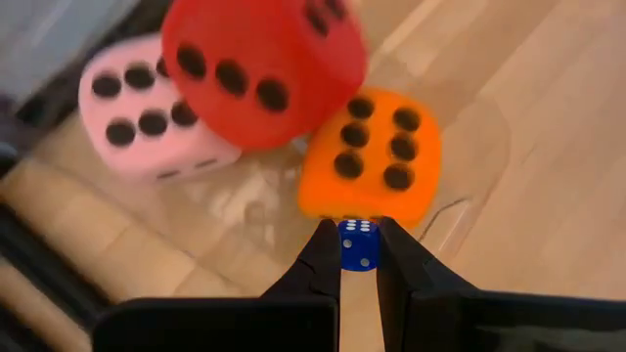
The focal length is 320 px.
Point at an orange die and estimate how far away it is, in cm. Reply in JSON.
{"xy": [370, 155], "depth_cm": 20.0}
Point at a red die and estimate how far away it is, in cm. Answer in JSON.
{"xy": [260, 67], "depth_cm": 15.3}
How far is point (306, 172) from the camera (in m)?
0.208
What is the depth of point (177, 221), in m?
0.287
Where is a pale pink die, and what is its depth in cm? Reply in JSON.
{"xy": [147, 111], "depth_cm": 20.0}
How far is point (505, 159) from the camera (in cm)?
31.6
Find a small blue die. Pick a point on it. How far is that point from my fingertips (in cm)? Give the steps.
Where the fingertips would meet: at (345, 234), depth ≈ 11.0 cm
Small blue die: at (359, 243), depth ≈ 9.3 cm
Forward = object depth − fingertip depth = 9.3 − 11.0 = -1.7 cm
Right of the fingertips ≈ 0.3 cm
Down from the fingertips ≈ 0.0 cm
Straight-line distance = √(forward² + right² + down²) = √((-1.7)² + 0.3² + 0.0²) = 1.7 cm
